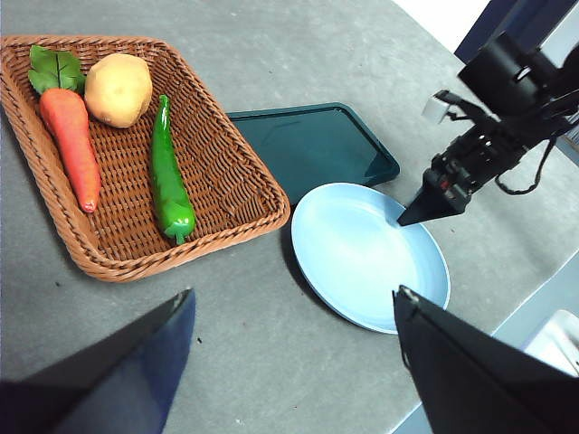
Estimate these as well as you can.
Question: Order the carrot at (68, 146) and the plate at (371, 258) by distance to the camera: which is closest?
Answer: the carrot

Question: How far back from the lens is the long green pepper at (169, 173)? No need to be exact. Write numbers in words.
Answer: forty centimetres

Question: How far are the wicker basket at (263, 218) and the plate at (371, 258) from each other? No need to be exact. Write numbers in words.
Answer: seventeen centimetres

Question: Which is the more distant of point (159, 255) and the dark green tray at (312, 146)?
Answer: the dark green tray at (312, 146)

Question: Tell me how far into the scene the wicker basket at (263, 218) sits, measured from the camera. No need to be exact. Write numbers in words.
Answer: thirty-eight centimetres

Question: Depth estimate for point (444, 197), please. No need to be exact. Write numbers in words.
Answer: forty-seven centimetres

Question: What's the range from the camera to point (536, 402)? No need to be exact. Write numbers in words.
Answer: seven centimetres

